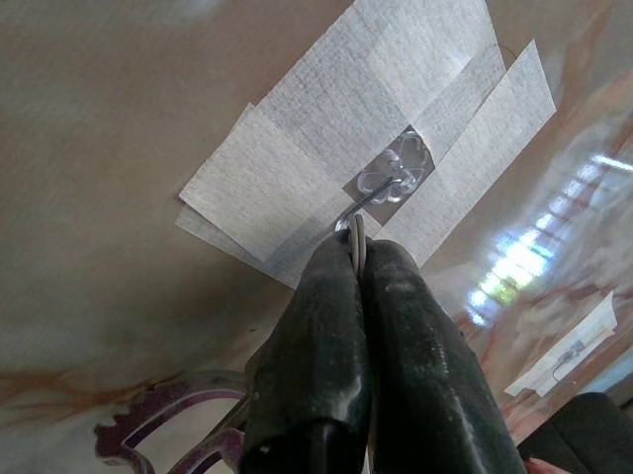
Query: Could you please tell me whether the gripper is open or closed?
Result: The gripper looks closed, with its two dark fingers pressed together.
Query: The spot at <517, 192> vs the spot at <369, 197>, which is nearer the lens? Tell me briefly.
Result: The spot at <369, 197> is nearer.
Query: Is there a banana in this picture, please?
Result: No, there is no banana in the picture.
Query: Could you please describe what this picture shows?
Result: Two dark gripper fingers reach toward a small clear plastic piece with a thin metal wire, surrounded by strips of whitish tape on a glossy, brownish marbled surface, with a purple-handled object at the lower left and another piece of tape at the right.
